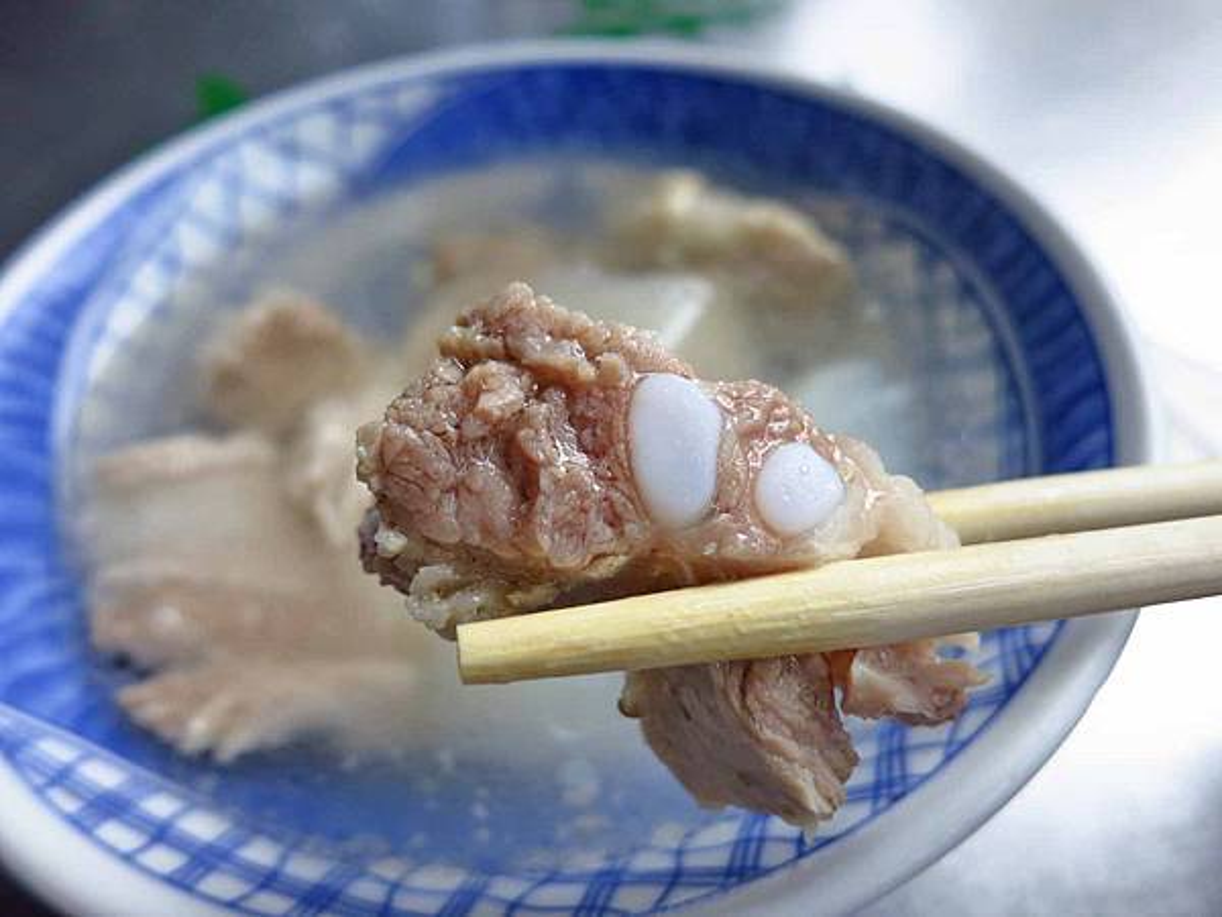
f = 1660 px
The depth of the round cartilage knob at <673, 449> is 6.5 inches.
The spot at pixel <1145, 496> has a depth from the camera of 7.2 inches.
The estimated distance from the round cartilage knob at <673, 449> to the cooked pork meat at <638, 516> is 0.3 inches.
